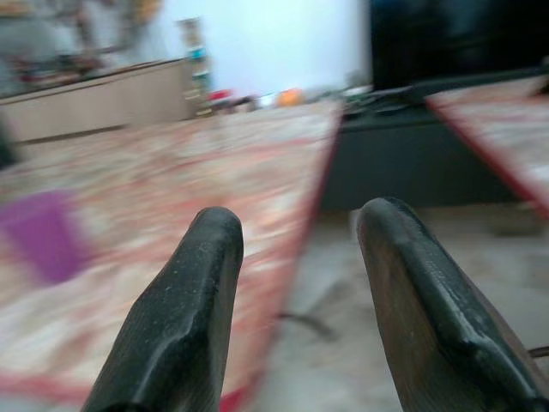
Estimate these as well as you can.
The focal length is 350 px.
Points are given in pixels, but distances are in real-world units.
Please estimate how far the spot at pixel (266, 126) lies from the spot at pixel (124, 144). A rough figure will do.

About 375 millimeters.

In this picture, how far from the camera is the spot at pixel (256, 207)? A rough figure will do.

About 419 millimeters.

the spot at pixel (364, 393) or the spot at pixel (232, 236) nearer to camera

The spot at pixel (232, 236).

